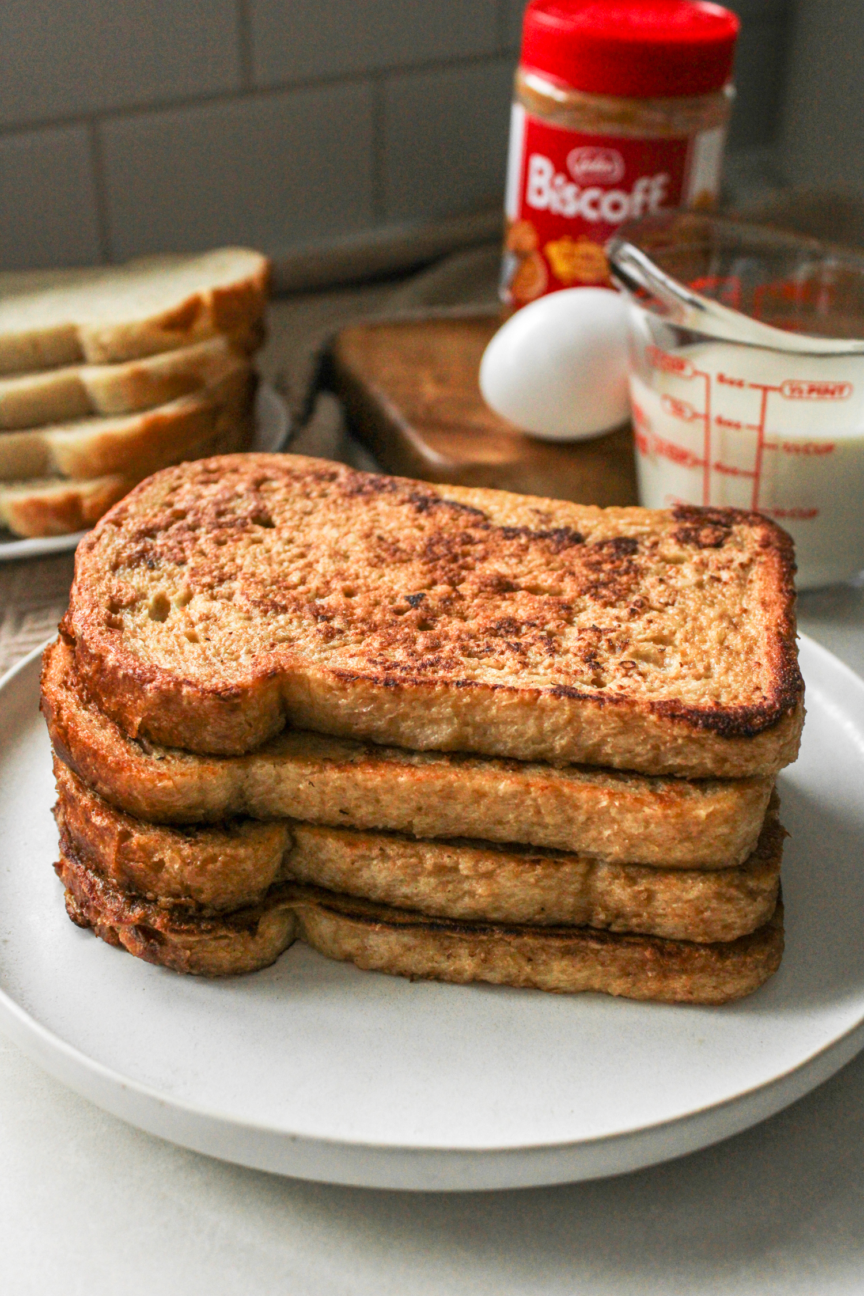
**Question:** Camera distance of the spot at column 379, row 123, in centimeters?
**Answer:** roughly 65.4 centimeters

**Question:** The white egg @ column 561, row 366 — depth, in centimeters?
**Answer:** roughly 50.0 centimeters

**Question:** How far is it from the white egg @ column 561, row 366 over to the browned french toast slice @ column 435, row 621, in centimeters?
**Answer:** roughly 12.8 centimeters

